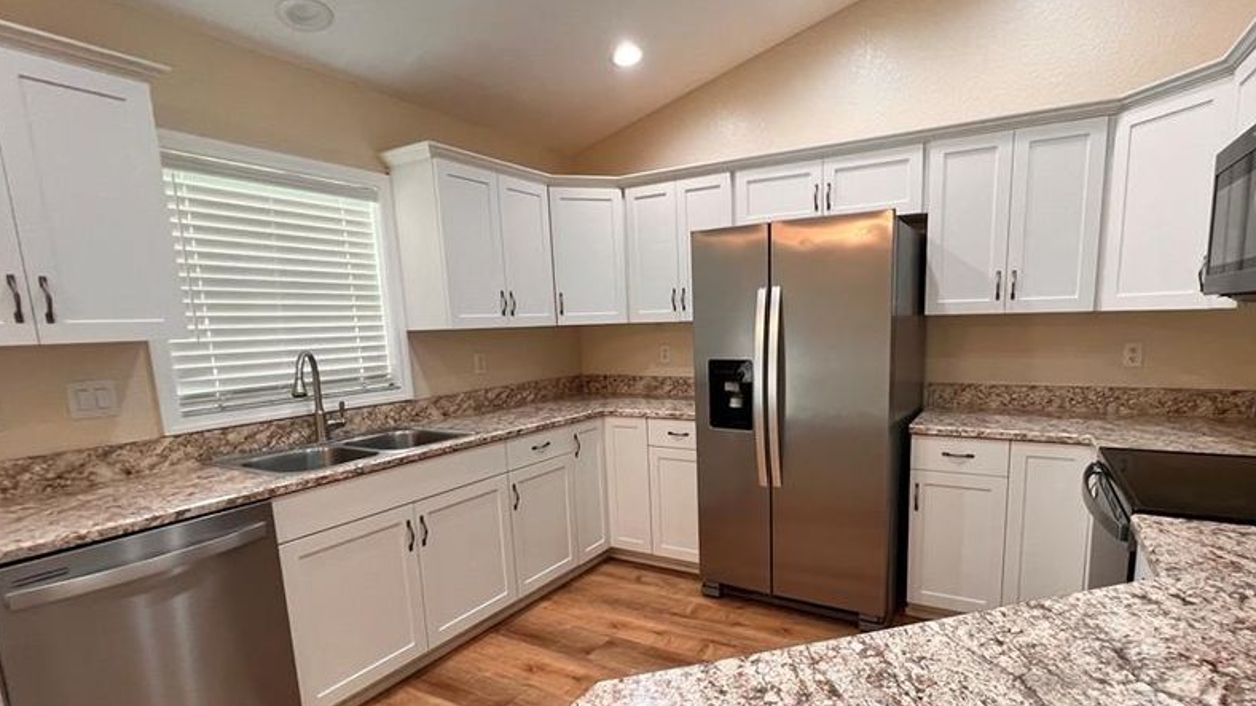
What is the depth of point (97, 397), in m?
2.041
